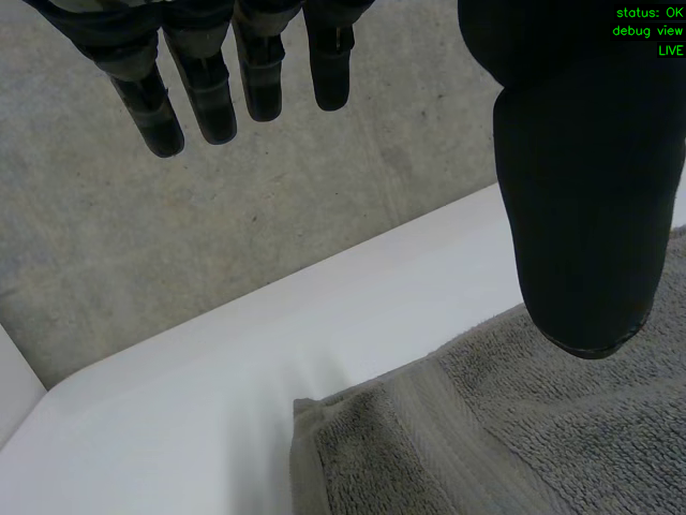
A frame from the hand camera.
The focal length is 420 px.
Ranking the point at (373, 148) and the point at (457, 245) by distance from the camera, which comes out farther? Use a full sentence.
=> Between the point at (457, 245) and the point at (373, 148), the one that lies farther from the camera is the point at (373, 148).
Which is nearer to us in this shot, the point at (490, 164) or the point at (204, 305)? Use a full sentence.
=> Comparing the point at (490, 164) with the point at (204, 305), the nearer to the camera is the point at (204, 305).
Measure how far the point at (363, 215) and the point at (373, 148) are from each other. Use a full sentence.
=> From the point at (363, 215) to the point at (373, 148) it is 105 millimetres.
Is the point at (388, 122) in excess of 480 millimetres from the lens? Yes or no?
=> yes
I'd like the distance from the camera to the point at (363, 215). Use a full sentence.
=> Measured from the camera, the point at (363, 215) is 675 millimetres away.
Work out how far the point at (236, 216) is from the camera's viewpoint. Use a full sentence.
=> The photo places the point at (236, 216) at a depth of 618 millimetres.
